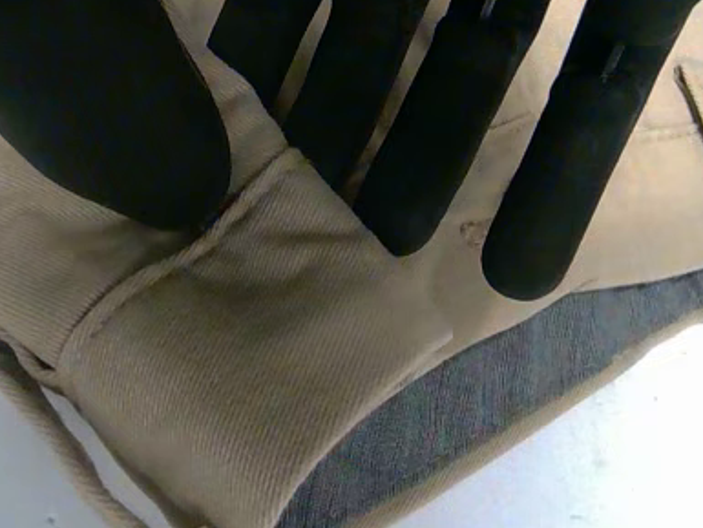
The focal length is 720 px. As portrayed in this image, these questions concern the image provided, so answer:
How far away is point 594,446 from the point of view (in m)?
0.17

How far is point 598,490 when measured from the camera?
0.17 meters

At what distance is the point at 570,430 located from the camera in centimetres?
16.6

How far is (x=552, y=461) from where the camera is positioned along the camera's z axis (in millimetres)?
164
